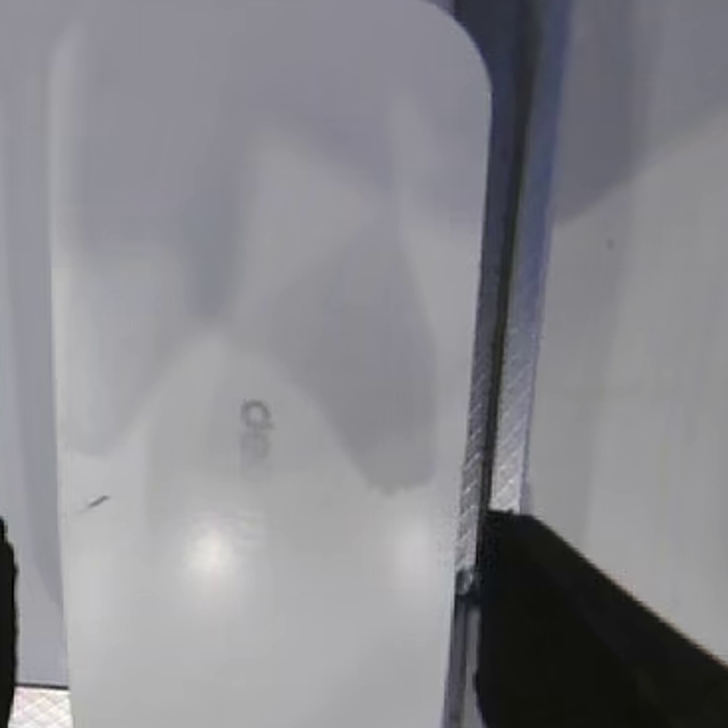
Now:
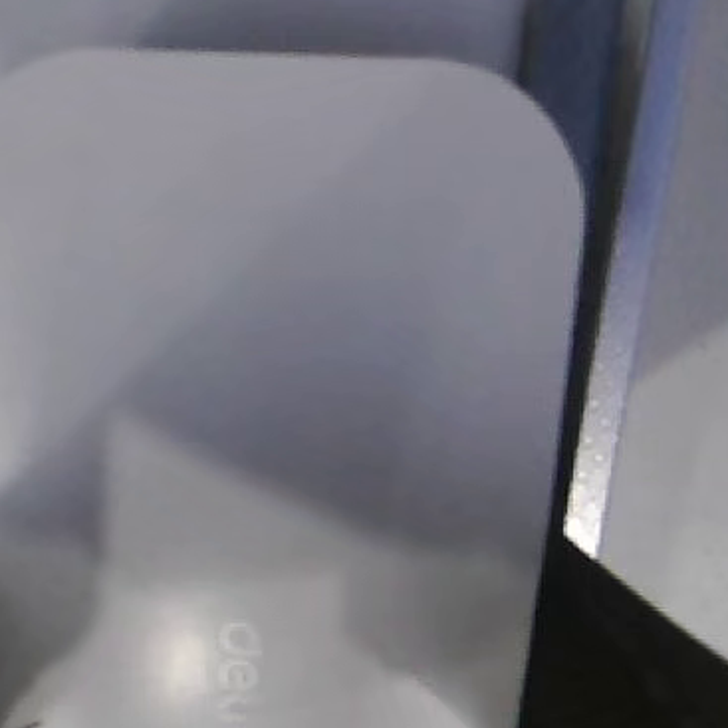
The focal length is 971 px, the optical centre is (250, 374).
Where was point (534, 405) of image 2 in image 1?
[467, 242]
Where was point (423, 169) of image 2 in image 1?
[385, 71]
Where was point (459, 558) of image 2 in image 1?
[416, 359]
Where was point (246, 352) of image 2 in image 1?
[263, 203]
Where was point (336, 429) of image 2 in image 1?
[326, 260]
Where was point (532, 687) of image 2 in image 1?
on the gripper
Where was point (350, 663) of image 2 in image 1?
[338, 443]
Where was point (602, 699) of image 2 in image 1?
on the gripper
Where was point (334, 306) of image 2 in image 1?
[324, 169]
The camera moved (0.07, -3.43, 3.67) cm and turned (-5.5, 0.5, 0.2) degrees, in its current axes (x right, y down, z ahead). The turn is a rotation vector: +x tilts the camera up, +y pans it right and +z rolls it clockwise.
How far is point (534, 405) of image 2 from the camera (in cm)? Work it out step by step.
In image 1: (467, 242)
Lens distortion: small
With the camera's turn undone = (467, 242) rotated by (5.5, -0.5, -0.2) degrees = (461, 145)
Disparity in y = 145 - 405 = -260 px
Pixels from centre = 145 - 374 = -229 px
Depth = (focal length * move down - pixels from centre * move ahead) / disparity = (971 * (-3.43) - (-229) * 3.67) / (-260) = (-3330.53 - (-840.43)) / (-260) = -2490.1 / (-260) = 9.6 cm
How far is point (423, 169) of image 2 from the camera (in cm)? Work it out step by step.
In image 1: (385, 71)
Lens distortion: small
With the camera's turn undone = (385, 71) rotated by (5.5, -0.5, -0.2) degrees = (380, -35)
Disparity in y = -35 - 169 = -204 px
Pixels from centre = -35 - 374 = -409 px
Depth = (focal length * move down - pixels from centre * move ahead) / disparity = (971 * (-3.43) - (-409) * 3.67) / (-204) = (-3330.53 - (-1501.03)) / (-204) = -1829.5 / (-204) = 9.0 cm
